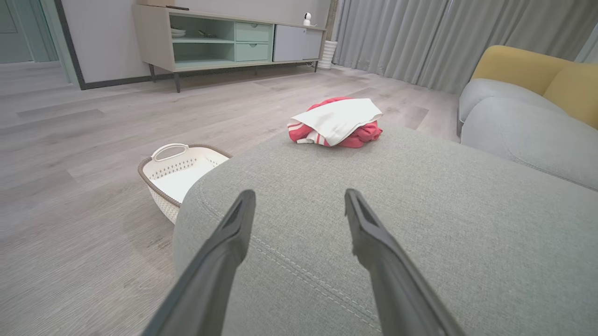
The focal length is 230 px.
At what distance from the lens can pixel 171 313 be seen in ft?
0.174

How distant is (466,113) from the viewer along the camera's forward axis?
155.7 cm

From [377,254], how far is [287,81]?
245.9 cm

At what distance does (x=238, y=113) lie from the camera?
4.737 feet

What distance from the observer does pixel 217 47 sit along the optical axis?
74.30 inches

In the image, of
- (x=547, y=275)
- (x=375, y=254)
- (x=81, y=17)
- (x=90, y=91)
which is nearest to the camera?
(x=375, y=254)

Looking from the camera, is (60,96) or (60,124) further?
(60,96)

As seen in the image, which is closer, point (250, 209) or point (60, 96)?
point (250, 209)

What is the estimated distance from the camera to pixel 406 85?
3.168m

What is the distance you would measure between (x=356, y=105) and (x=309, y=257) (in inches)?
11.01

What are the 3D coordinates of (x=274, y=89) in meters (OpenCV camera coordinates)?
(-0.220, -0.781, 2.011)

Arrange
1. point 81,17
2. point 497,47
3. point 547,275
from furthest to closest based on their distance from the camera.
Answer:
1. point 497,47
2. point 81,17
3. point 547,275

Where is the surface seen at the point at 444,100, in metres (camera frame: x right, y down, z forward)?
(1.737, -0.936, 2.690)

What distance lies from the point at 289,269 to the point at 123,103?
1627 millimetres

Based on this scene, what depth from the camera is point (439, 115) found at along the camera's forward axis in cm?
204.7

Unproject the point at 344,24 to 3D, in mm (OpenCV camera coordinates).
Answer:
(718, -2446, 3584)

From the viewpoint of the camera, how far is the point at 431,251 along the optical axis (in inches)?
8.99

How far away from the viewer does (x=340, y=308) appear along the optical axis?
0.200m

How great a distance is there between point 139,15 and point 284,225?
1922 mm

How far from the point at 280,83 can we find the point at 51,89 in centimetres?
168.1

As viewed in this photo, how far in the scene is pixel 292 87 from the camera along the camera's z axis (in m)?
2.150

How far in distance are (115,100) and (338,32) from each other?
11.459ft

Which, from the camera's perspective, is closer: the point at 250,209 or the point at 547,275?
the point at 250,209
